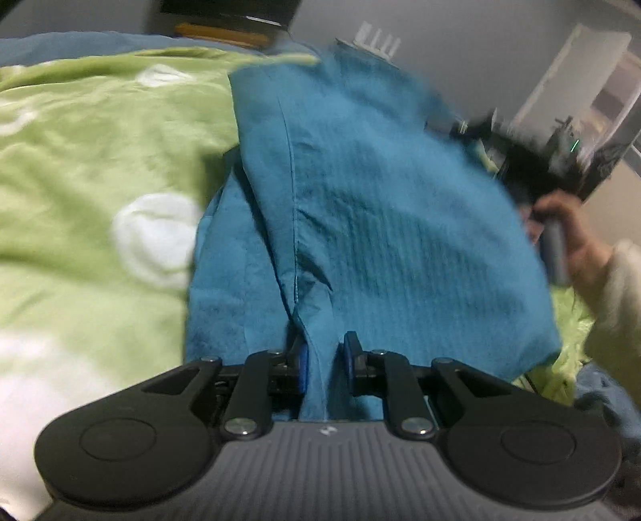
Tell me the distance from the viewpoint to the green blanket at x=99, y=168. Answer in mm. Digits only.

245

Pixel x=185, y=137 further away than the white router at x=372, y=47? Write 1 for yes and 0 for no.

0

Give me the depth of pixel x=459, y=96. Answer in mm. Digits only.

1908

Give the depth of pixel x=120, y=122 relative to the camera. Answer in mm. Digits only.

291

Next, the distance between the green blanket at x=99, y=168 and the white router at x=372, y=47. Answer in mm. Digits only.

1946

At what distance from the camera does pixel x=366, y=441 appear (mm)? Digits only.

58

If I drew a straight line from pixel x=560, y=369 to pixel x=366, y=441, how long would it be (mm)? Digits only.

471

How far from the camera would you say pixel x=560, y=369 is (mm)? Digits only.

342

